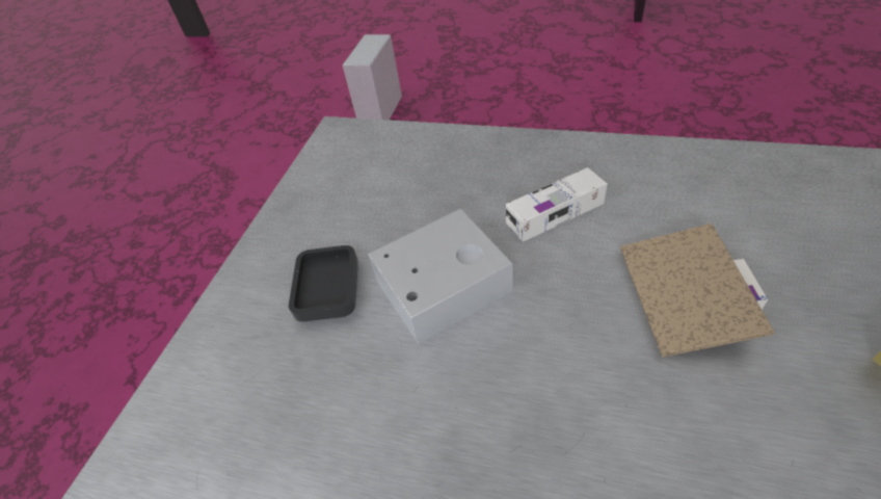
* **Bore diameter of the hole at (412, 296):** 1.0 centimetres
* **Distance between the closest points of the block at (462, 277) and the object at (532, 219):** 4.2 centimetres
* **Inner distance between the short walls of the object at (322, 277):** 6.5 centimetres
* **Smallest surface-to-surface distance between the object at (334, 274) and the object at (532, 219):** 15.0 centimetres
